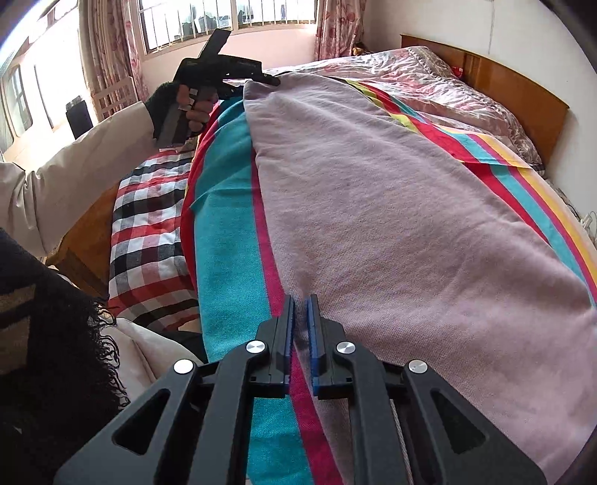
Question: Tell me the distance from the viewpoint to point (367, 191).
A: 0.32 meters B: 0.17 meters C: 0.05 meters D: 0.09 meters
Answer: B

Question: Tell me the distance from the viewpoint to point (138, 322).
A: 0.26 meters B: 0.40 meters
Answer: B

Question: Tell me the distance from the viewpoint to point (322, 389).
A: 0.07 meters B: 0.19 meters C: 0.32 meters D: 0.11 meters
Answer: A

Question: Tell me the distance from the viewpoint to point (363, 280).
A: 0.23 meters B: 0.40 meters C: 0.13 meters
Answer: C

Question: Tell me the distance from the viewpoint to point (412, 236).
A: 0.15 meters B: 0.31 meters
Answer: A

